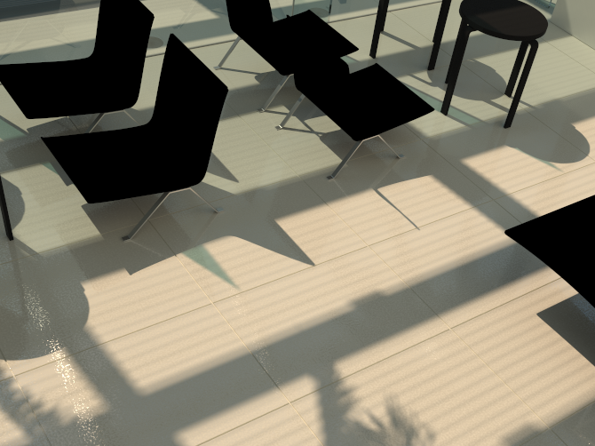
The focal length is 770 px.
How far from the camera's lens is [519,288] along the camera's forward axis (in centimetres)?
484

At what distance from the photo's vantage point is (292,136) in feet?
19.3

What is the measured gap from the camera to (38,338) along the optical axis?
412 centimetres

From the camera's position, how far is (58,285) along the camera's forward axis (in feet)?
14.5

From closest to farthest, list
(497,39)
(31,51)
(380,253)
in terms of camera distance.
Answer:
(380,253) → (31,51) → (497,39)

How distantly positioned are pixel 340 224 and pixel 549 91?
9.32ft

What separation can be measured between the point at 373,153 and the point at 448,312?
1.65 metres

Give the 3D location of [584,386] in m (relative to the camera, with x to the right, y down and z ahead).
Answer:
(1.63, 0.92, 4.25)

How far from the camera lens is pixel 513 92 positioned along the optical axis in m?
6.78

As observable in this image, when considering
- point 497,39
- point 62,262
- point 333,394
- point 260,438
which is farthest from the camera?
point 497,39

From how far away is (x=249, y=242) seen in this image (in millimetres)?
4895

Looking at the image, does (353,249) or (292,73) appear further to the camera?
(292,73)

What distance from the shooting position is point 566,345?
449cm

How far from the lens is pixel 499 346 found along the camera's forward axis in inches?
174

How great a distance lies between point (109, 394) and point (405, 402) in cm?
153

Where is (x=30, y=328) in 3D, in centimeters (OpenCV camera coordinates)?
(-142, 57, 416)

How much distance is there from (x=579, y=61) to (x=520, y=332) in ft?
12.5

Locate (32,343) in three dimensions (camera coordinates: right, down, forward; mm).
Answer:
(-1392, 635, 4086)

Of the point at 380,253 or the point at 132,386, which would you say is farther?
the point at 380,253

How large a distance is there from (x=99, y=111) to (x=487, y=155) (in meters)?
2.84

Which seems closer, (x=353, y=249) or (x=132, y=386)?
(x=132, y=386)

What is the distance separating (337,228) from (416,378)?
4.26 feet

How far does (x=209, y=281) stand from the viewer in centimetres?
459
